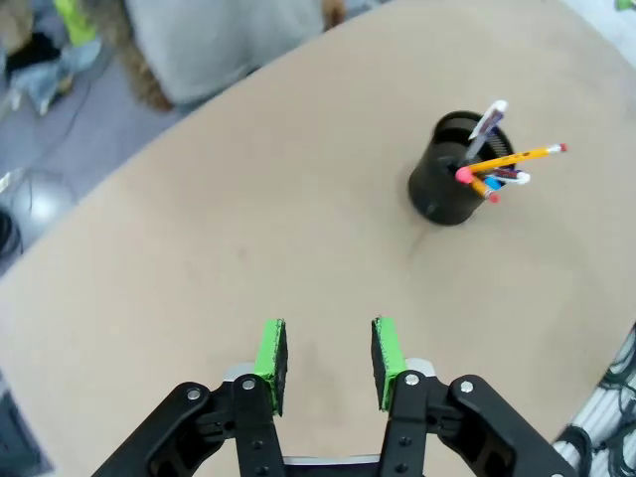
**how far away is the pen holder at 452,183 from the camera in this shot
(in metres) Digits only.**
0.298

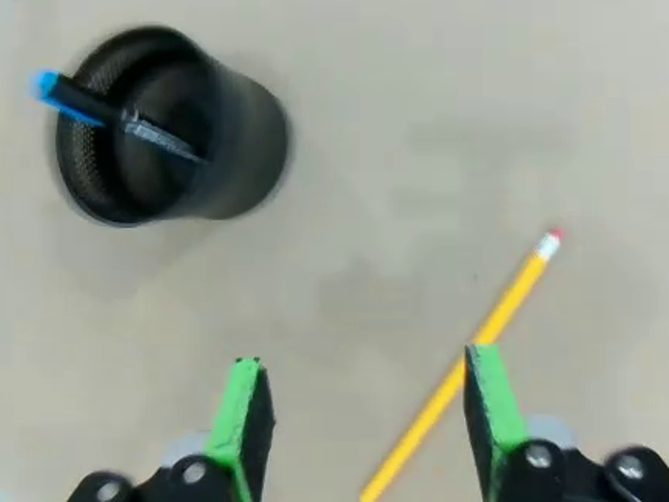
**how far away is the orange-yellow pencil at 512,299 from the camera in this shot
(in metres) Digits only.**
0.277

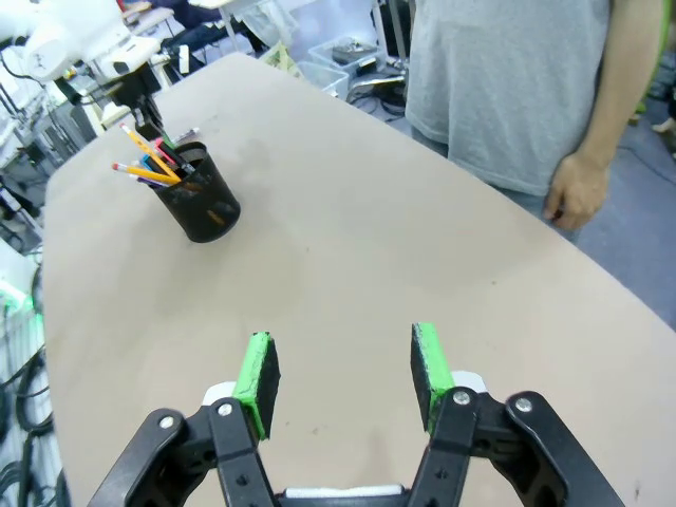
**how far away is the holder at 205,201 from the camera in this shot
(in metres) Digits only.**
0.418

